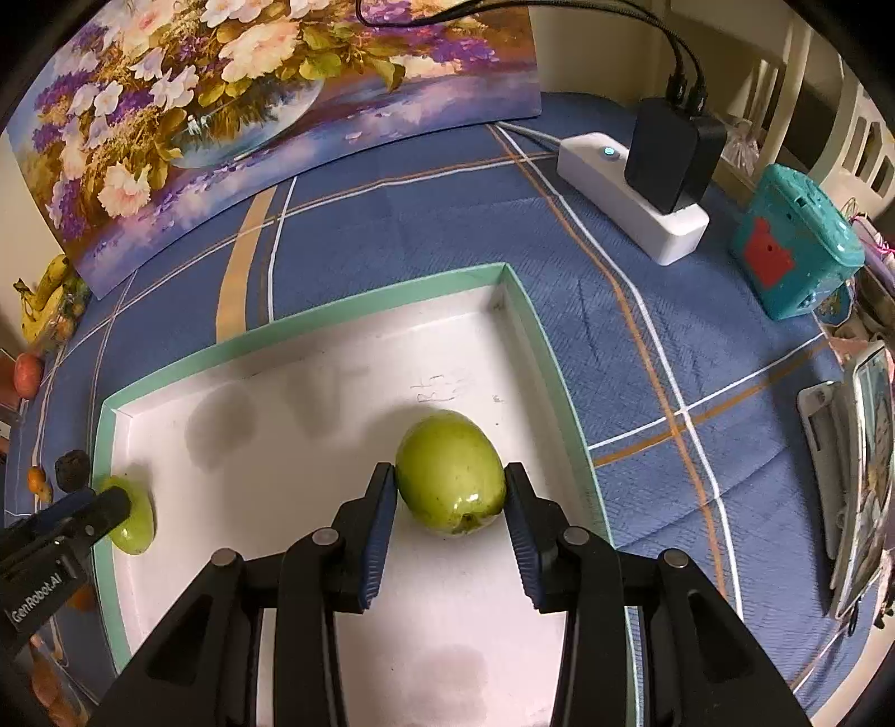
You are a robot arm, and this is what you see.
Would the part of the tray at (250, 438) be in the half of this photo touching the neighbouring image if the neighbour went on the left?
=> yes
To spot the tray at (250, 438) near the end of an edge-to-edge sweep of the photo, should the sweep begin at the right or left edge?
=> right
